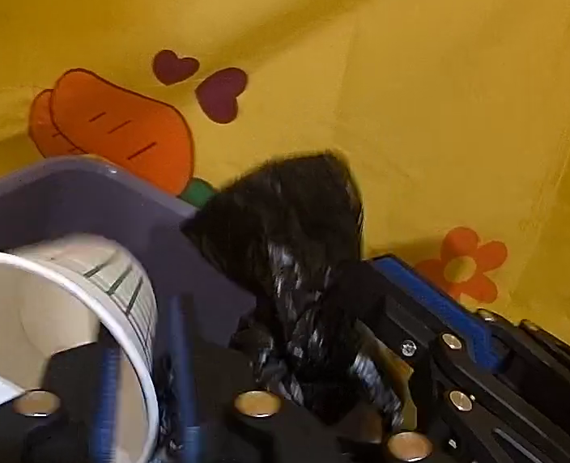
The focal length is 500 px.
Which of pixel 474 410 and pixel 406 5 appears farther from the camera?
pixel 406 5

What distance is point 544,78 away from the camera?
1.075 ft

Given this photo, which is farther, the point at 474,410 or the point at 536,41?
the point at 536,41

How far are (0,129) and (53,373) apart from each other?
40.6 centimetres

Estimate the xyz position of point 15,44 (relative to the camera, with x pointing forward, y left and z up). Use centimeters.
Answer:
(37.5, 23.8, 17.2)

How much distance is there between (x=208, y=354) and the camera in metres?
0.096

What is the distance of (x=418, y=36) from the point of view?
338 millimetres

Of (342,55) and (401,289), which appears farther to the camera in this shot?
(342,55)

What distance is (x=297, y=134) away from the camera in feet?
1.303

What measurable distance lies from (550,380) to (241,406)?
12.8 centimetres

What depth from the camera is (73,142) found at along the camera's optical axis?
40.8 cm

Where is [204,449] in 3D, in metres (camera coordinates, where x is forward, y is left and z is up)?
(0.071, 0.011, -0.034)

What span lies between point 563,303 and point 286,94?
30.0 cm

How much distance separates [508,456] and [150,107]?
373mm

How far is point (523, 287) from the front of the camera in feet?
1.306

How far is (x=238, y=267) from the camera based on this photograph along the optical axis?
18.6cm

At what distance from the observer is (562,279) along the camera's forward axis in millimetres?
377

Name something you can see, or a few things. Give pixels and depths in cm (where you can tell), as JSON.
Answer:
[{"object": "crumpled black plastic bag", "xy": [284, 242]}, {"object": "white paper cup", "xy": [8, 331]}, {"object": "purple bin", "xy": [73, 173], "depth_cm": 29.6}]
